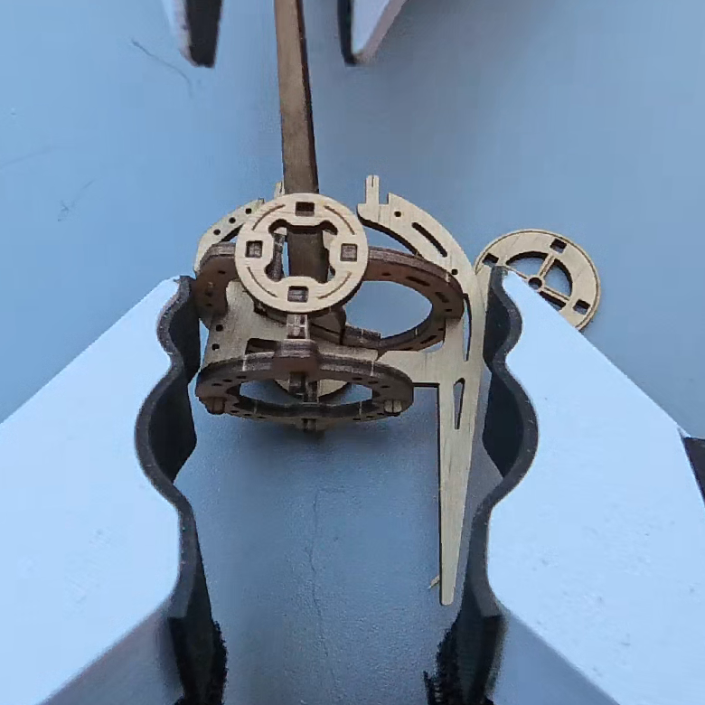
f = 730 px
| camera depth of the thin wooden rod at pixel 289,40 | 12.4 cm |
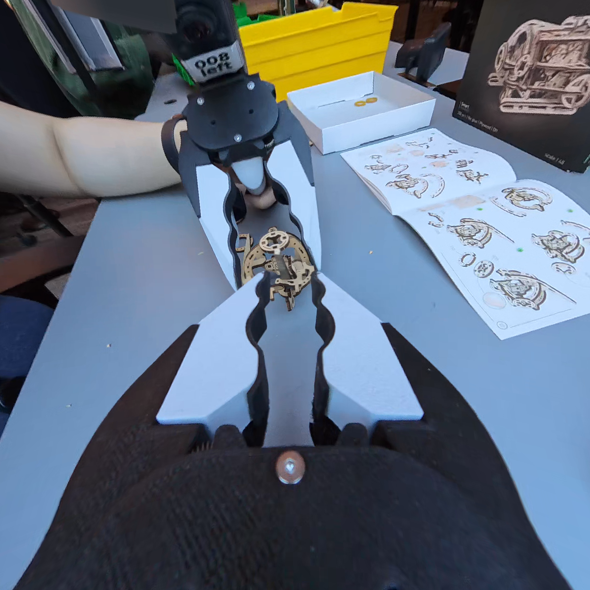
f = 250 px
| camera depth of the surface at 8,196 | 183.9 cm |
